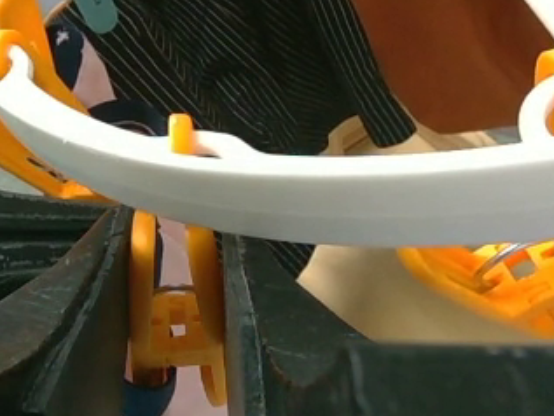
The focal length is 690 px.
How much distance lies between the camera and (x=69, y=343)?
0.257ft

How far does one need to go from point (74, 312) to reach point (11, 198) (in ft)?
0.276

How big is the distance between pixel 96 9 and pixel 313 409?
0.839ft

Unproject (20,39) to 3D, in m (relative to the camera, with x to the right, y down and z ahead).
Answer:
(-0.058, -0.038, 0.147)

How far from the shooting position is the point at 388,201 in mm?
97

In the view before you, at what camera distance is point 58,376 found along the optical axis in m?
0.067

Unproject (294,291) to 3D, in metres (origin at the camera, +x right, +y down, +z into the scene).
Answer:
(0.002, 0.012, 0.100)

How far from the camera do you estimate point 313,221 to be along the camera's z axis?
10.2 centimetres

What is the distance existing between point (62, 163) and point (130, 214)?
0.066 ft

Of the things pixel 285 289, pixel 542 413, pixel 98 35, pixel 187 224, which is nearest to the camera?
pixel 542 413

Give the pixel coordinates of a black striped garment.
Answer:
(261, 21)

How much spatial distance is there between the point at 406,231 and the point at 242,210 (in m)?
0.024

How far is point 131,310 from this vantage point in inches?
5.12

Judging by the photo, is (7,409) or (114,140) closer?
(7,409)

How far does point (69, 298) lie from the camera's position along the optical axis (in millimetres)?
93

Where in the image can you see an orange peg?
(173,312)

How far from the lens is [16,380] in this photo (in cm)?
6.1

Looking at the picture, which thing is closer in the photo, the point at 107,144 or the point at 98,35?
the point at 107,144

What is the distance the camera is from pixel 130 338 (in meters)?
0.130
